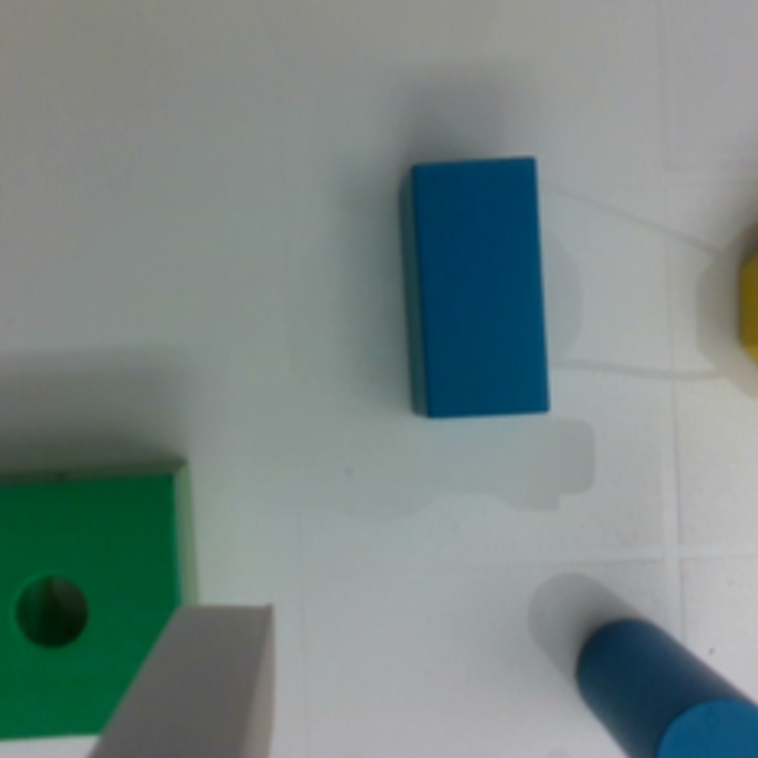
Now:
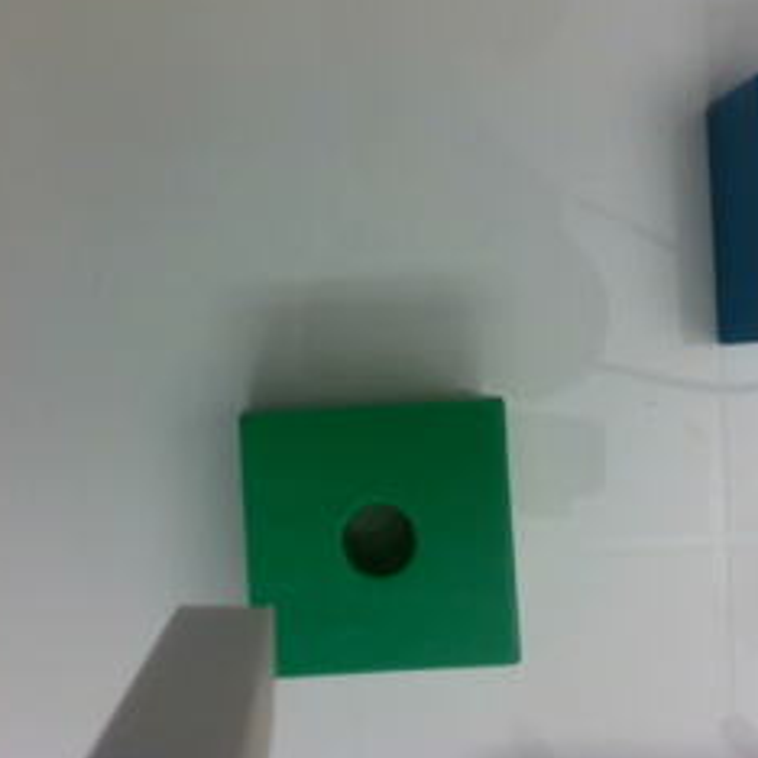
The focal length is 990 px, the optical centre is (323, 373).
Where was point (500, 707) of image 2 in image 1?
out of view
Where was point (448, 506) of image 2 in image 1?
[118, 579]
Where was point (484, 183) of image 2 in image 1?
[189, 259]
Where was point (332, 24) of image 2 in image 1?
[40, 105]
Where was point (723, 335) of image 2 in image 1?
[415, 407]
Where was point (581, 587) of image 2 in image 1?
[283, 649]
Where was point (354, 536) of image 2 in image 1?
[47, 603]
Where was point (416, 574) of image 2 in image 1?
[86, 645]
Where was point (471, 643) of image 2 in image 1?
hidden
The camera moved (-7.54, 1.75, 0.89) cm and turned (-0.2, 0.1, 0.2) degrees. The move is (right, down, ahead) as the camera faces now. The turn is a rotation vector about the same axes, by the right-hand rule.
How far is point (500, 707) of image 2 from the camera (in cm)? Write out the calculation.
Match in image 1: out of view, so can't triangulate
Depth by eye ≈ 25.1 cm
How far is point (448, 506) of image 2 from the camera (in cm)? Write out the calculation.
Match in image 1: (118, 579)
Lens distortion: small
Without the rotation = (118, 579) rotated by (0.2, -0.1, -0.2) degrees = (117, 576)
Parallax in x = 117 - 448 = -331 px
Pixels from centre = 117 - 323 = -206 px
Depth = (focal length · move right - pixels from centre · move ahead) / parallax = (990 · (-7.54) - (-206) · 0.89) / (-331) = (-7464.6 - (-183.34)) / (-331) = -7281.26 / (-331) = 22.0 cm
